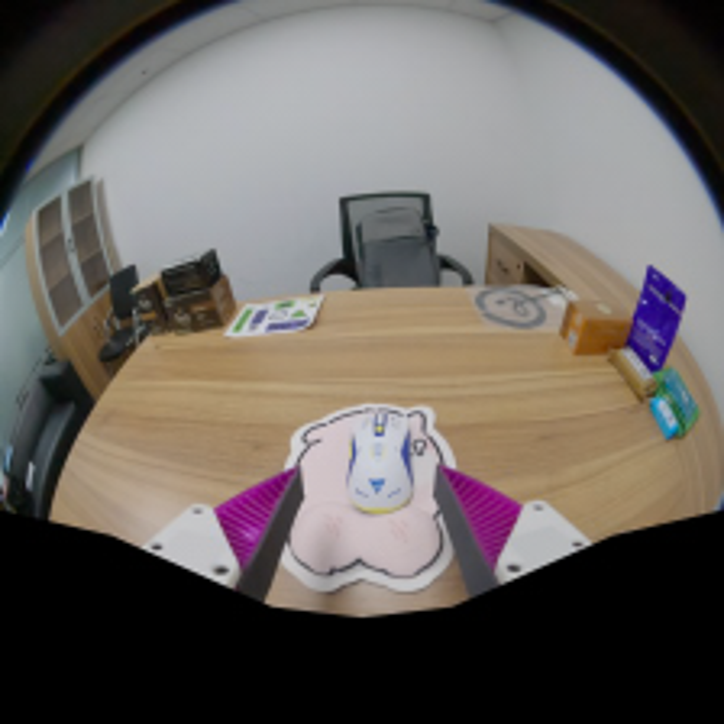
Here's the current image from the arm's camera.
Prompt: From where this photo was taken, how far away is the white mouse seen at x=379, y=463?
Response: Around 25.1 cm

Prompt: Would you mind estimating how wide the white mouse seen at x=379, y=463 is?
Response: Around 5.6 cm

